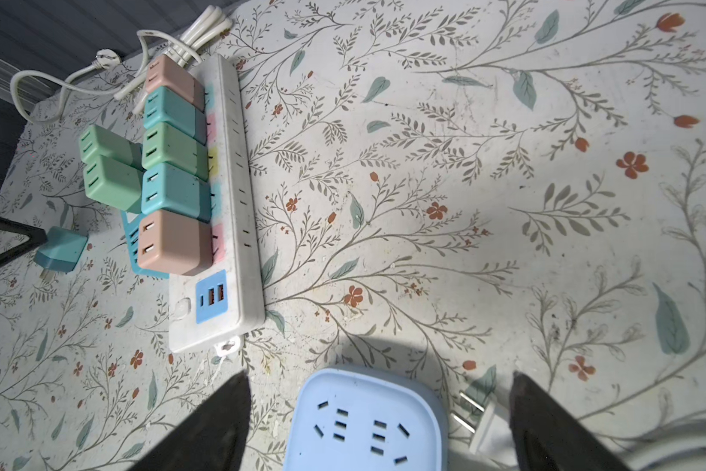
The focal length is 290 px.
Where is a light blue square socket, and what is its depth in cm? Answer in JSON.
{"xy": [366, 429], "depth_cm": 17.2}
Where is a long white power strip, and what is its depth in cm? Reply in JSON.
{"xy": [233, 197], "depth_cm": 26.7}
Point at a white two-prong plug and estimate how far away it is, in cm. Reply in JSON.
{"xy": [482, 423], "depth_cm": 17.7}
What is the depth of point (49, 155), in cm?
48.7
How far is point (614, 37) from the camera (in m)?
0.21
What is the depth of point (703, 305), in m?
0.16
